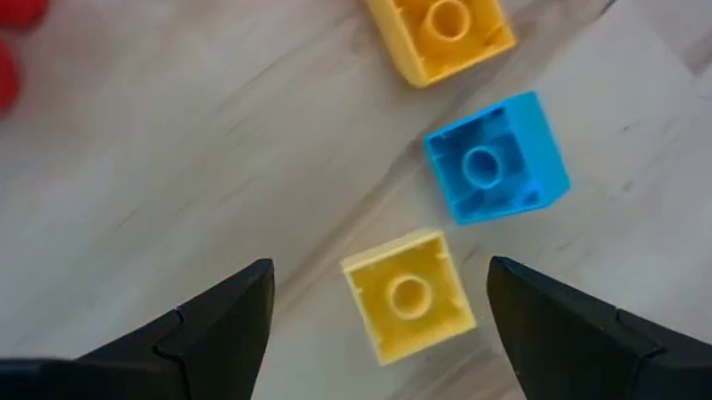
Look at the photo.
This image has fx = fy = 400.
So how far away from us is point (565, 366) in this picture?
approximately 7.5 centimeters
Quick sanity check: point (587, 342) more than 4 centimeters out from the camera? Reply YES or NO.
YES
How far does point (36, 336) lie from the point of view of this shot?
approximately 13.1 centimeters
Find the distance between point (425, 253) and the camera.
approximately 12.3 centimeters
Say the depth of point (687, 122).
approximately 15.5 centimeters
